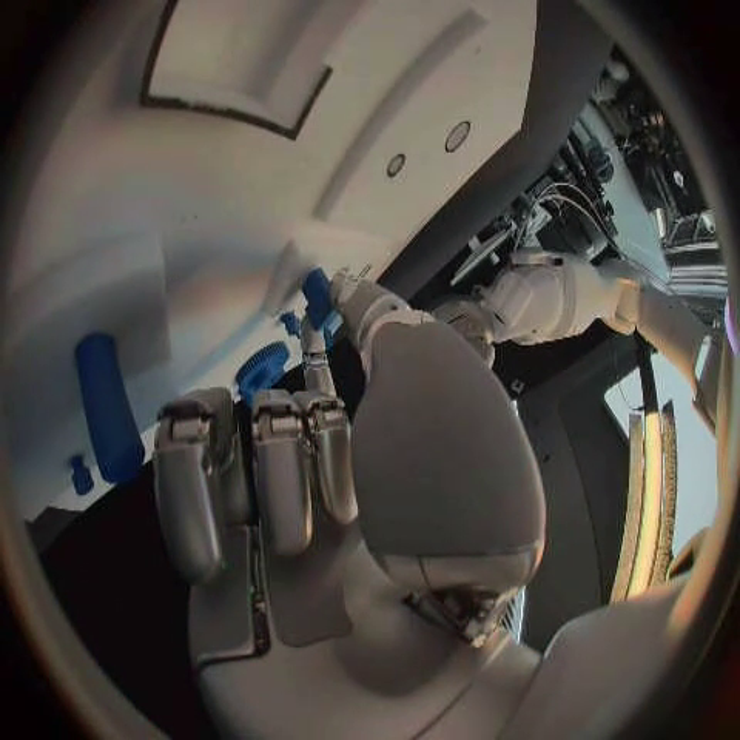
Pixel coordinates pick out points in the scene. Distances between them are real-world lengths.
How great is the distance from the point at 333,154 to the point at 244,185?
3.9 centimetres

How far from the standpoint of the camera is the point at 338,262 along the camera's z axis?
0.486 feet

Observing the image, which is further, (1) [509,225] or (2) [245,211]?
(1) [509,225]

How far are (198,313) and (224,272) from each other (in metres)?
0.024

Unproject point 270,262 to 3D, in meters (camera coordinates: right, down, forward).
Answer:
(-0.050, -0.046, 0.100)

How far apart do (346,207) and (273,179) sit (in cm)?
4.6

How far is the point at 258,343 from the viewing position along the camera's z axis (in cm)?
17.0

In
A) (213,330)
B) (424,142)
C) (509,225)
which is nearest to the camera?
(424,142)

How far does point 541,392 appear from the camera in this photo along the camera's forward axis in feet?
7.730

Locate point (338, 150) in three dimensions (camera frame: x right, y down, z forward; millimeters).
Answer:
(-11, -74, 69)

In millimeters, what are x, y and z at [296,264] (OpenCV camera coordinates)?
(-41, -51, 117)

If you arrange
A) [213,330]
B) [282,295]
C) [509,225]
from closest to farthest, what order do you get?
[213,330] < [282,295] < [509,225]

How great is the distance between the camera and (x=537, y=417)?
2184mm

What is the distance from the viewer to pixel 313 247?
114mm

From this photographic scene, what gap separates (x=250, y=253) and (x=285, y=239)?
0.063 feet

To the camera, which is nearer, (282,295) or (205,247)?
(205,247)

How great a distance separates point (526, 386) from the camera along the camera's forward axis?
2570mm

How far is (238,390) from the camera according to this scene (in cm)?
22.3

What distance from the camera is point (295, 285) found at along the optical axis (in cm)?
13.5

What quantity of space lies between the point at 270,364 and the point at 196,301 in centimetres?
12.1

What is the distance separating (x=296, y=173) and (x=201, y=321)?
0.253ft

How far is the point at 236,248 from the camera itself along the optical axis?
7.5cm

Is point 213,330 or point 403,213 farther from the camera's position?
point 403,213
